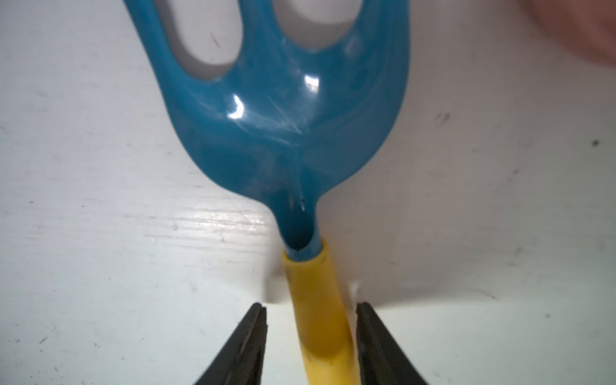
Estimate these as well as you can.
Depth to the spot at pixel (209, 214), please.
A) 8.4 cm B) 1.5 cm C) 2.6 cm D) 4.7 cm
A) 8.4 cm
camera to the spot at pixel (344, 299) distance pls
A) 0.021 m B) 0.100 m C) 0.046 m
B) 0.100 m
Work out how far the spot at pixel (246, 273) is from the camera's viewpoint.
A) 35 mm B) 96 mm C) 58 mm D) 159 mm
B) 96 mm
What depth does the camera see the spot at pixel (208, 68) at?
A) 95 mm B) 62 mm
B) 62 mm
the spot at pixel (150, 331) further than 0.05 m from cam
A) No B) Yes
B) Yes
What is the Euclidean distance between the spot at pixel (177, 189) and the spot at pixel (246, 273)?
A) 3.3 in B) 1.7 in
B) 1.7 in
